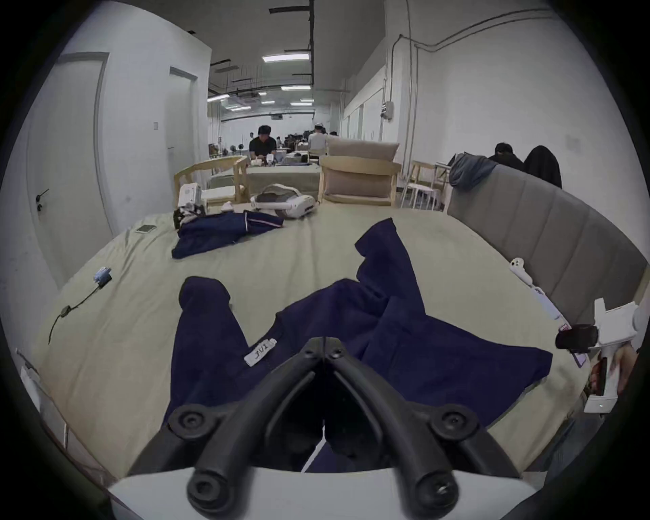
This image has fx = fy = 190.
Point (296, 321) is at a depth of 32.0 cm.
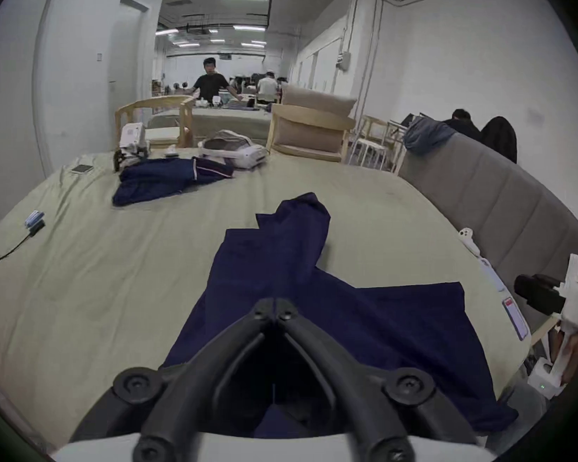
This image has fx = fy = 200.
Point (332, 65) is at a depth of 355.0 cm.
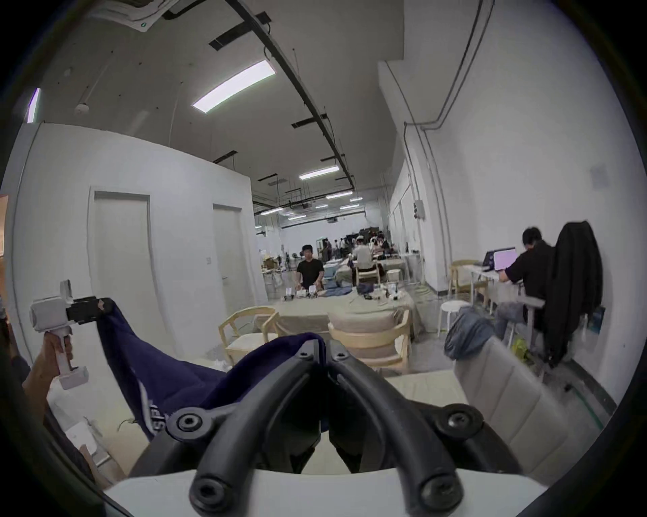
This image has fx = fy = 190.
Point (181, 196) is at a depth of 221.7 cm.
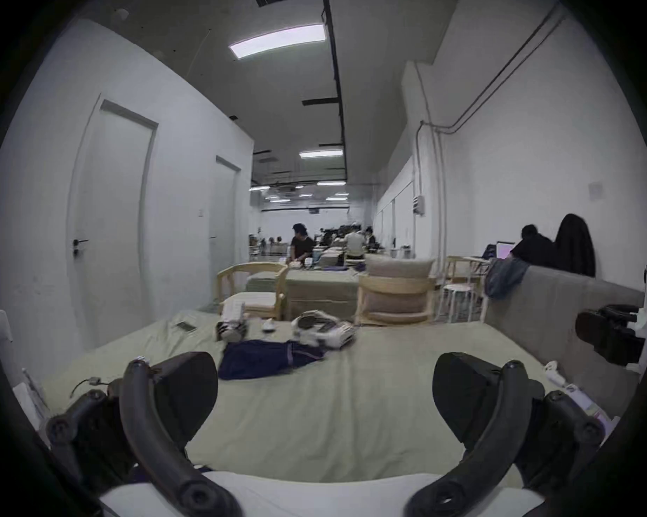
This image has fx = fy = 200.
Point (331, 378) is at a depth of 59.5 cm.
